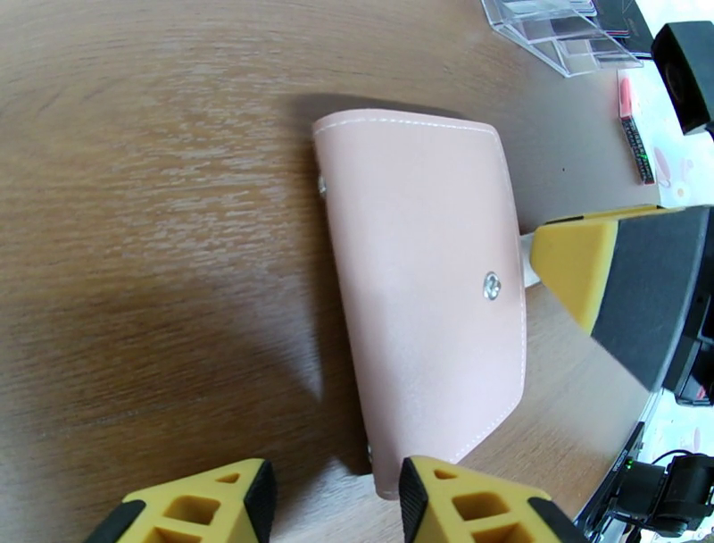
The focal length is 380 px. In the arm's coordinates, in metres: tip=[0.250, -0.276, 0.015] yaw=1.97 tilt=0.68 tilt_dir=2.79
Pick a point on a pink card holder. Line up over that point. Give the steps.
Pink card holder: pixel (418, 185)
Going straight down, the gripper lands at: (330, 450)
Offset right in the picture ≈ 0.017 m
Offset up in the picture ≈ 0.073 m
Picture right, in the arm's axes = (cos(yaw), sin(yaw)) = (cos(1.97), sin(1.97)) = (-0.389, 0.921)
Picture up, in the arm's axes = (-sin(yaw), cos(yaw)) = (-0.921, -0.389)
Move = offset right × picture right + offset up × picture up = 0.017 × (-0.389, 0.921) + 0.073 × (-0.921, -0.389) = (-0.074, -0.013) m
Target = tip + move = (0.250, -0.276) + (-0.074, -0.013) = (0.176, -0.289) m
Length of the move = √((-0.074)² + (-0.013)²) = 0.075 m
Lined up before moving (within 0.02 m)? 0.075 ≥ 0.02, so no
